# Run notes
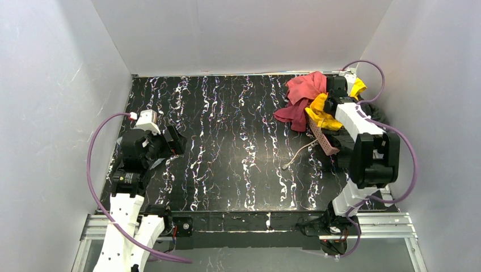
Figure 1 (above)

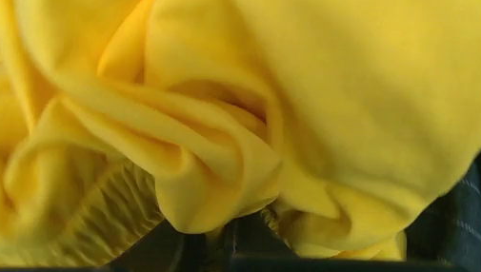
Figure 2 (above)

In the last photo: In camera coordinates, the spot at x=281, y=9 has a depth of 0.094 m.
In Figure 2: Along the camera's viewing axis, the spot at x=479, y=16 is 0.097 m out.
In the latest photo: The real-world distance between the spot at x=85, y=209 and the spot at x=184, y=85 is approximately 0.041 m.
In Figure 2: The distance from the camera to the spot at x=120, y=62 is 0.103 m.
